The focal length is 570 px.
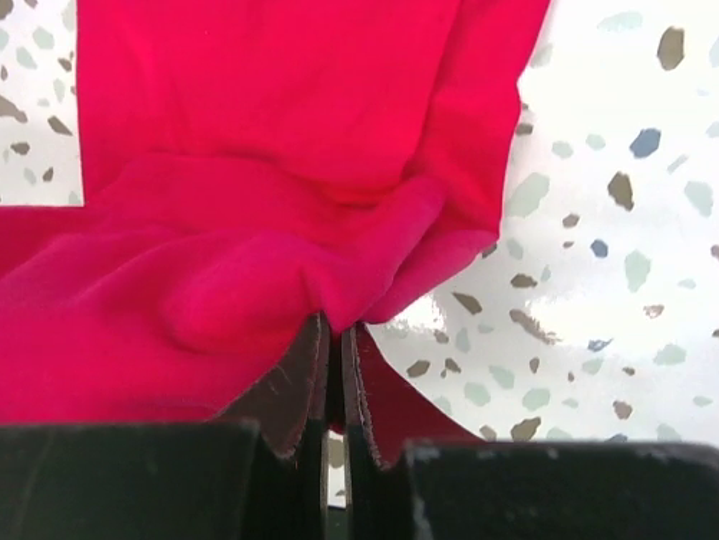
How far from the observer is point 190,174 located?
295 millimetres

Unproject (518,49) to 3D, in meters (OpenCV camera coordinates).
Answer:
(0.079, -0.110, 0.281)

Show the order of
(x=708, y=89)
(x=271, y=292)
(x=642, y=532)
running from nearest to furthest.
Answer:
(x=642, y=532) < (x=271, y=292) < (x=708, y=89)

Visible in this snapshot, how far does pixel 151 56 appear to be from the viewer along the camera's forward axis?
30.7 centimetres

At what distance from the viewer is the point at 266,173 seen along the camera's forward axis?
0.970 feet

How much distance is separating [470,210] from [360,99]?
80mm

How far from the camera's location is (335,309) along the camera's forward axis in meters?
0.136

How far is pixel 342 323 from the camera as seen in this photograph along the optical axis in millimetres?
135

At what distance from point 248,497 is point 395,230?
20.8cm

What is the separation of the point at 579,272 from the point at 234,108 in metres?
0.203

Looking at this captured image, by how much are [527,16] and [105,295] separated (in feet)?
0.774

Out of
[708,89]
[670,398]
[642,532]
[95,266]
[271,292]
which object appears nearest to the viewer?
[642,532]

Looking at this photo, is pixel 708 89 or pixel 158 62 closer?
pixel 708 89

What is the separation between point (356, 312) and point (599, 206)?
0.202 metres

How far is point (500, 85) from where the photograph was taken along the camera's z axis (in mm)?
284

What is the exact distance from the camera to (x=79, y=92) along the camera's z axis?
0.318 metres

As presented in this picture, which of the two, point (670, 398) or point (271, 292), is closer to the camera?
point (271, 292)

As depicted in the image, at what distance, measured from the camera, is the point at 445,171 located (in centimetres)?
28.8

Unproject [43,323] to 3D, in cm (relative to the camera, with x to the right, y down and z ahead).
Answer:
(-9.0, 1.5, 15.7)

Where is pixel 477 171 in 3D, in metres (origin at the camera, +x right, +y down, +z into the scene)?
(0.059, -0.050, 0.287)

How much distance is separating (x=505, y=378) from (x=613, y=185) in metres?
0.116

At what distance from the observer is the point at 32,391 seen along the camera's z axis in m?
0.154
